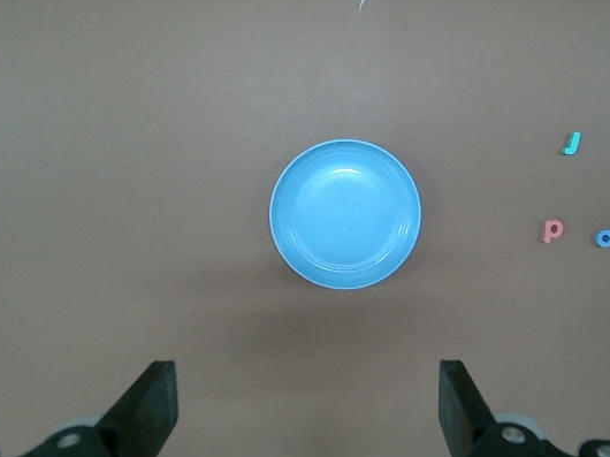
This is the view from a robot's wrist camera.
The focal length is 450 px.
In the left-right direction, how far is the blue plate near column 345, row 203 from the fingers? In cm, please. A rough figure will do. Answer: Right 2 cm
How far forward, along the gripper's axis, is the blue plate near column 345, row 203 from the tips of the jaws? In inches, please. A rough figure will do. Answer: 17 in
